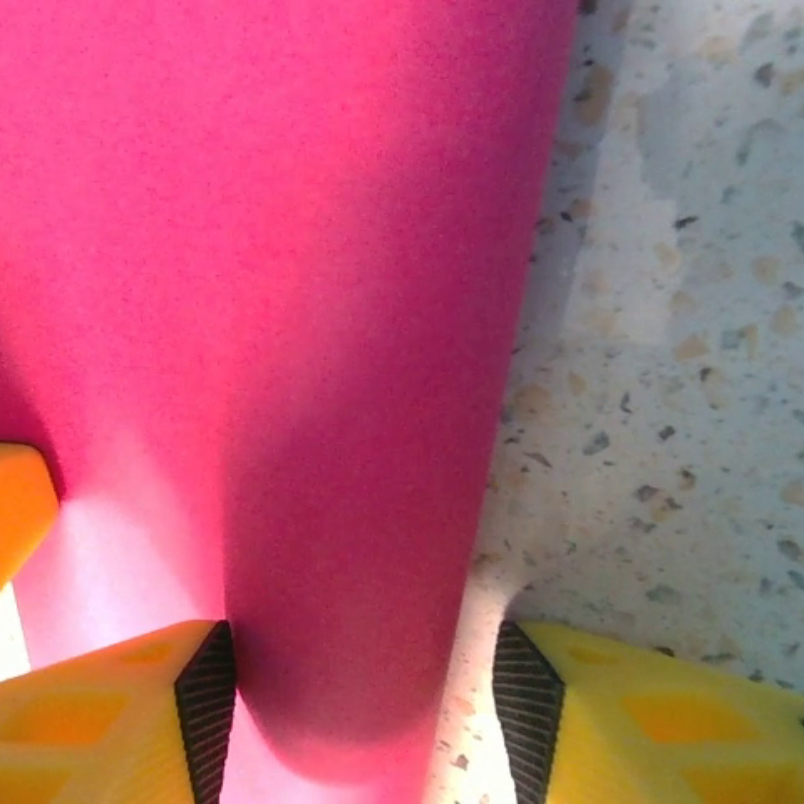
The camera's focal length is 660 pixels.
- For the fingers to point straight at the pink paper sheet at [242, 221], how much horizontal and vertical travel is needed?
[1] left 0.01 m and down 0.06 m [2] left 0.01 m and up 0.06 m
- 2
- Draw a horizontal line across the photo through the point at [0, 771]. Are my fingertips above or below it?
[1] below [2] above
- 2
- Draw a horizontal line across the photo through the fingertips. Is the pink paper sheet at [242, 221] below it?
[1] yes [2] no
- 2
